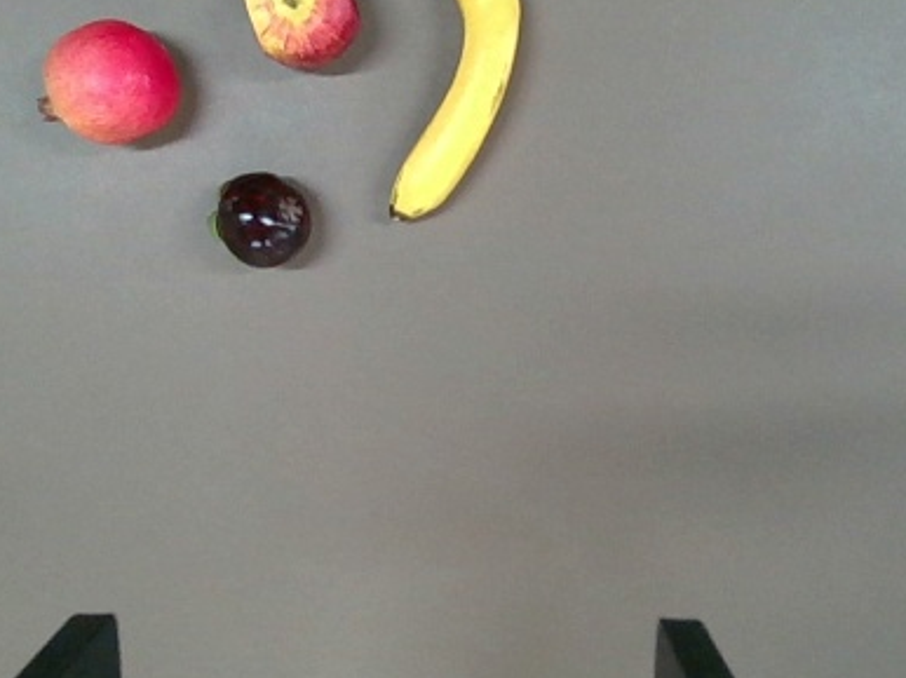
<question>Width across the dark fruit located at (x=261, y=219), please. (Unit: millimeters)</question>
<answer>60mm.</answer>
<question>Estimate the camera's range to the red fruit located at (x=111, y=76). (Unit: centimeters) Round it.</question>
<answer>54cm.</answer>
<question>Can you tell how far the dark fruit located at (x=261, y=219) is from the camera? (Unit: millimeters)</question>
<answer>565mm.</answer>
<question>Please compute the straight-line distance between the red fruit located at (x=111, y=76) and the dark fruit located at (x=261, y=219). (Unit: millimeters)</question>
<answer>121mm.</answer>
